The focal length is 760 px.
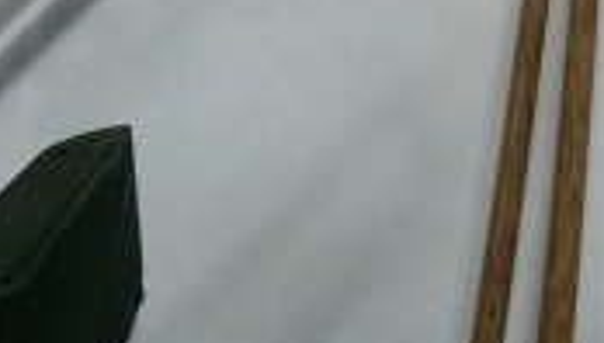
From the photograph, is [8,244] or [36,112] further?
[36,112]

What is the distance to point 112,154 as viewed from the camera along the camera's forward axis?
0.09m

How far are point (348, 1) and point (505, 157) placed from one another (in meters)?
0.05

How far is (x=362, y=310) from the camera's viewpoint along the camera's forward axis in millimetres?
160

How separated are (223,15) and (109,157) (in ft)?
0.31

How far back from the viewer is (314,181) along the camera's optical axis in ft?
0.55

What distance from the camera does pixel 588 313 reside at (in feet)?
0.51

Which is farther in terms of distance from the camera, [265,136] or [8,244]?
[265,136]

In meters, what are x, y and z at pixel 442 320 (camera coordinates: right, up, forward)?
(0.029, -0.031, 0.159)

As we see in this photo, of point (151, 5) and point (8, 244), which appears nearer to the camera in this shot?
point (8, 244)

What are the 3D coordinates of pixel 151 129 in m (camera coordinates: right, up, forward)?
(-0.034, 0.010, 0.172)

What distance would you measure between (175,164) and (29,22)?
0.167 feet

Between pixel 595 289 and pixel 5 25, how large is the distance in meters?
0.15

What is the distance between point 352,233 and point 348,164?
15 mm

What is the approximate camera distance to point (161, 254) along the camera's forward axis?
0.546 feet

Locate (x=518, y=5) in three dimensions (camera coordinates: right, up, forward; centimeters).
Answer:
(5.1, 3.9, 17.2)

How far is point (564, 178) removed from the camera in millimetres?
162

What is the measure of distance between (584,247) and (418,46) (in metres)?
0.06

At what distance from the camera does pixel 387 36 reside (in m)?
0.17

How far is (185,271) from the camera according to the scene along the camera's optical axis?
165 mm

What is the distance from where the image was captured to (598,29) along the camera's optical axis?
16.9 cm
